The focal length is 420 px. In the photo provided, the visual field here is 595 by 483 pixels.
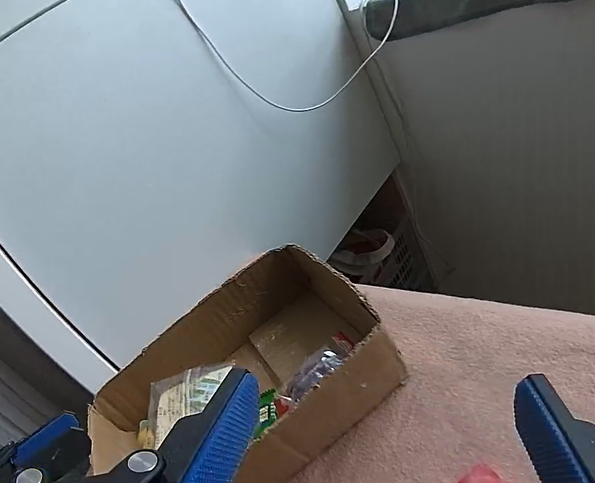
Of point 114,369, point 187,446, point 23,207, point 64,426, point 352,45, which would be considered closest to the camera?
point 187,446

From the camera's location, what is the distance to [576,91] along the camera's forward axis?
501 mm

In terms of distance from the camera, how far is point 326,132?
2.185 feet

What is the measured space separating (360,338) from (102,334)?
0.930 feet

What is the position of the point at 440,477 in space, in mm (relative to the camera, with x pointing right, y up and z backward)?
(84, -149, -225)

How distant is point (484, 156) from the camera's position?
69.0cm

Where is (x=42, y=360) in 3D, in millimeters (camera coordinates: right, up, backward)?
(-351, -147, -478)

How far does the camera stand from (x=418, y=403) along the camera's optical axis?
27.5 cm

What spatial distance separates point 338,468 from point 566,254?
67.2cm

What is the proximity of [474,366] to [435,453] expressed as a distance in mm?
71

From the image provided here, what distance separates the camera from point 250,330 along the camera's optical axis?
1.351 ft

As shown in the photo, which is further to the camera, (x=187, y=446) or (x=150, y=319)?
(x=150, y=319)

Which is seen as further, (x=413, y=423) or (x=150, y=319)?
(x=150, y=319)

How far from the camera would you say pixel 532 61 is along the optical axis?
1.707 ft

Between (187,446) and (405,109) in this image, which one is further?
(405,109)

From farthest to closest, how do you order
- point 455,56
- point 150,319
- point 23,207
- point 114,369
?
point 455,56 > point 150,319 > point 114,369 > point 23,207

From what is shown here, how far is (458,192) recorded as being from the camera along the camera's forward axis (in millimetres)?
781

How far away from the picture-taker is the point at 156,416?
1.047 ft

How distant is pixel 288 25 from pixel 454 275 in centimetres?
67.2

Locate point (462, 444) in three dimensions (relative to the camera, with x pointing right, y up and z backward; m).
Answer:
(0.102, -0.131, -0.235)

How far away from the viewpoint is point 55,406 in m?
0.490

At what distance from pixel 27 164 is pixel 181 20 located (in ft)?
0.817

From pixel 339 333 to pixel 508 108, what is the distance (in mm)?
486
